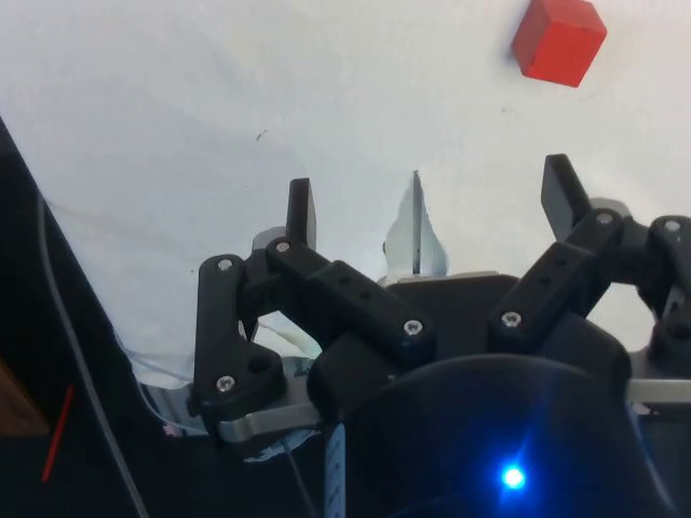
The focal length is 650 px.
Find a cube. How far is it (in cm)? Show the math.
Location: (558, 40)
Opposite edges: (521, 22), (595, 57)
Size in pixels = sqrt((595 - 521)**2 + (57 - 22)**2) = 82 px
Actual size ~ 6.7 cm
Depth = focal length * actual size / size in pixels = 650 * 6.7 / 82 = 53.1 cm
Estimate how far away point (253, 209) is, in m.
0.692
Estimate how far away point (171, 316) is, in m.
0.825
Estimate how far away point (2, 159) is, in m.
1.339
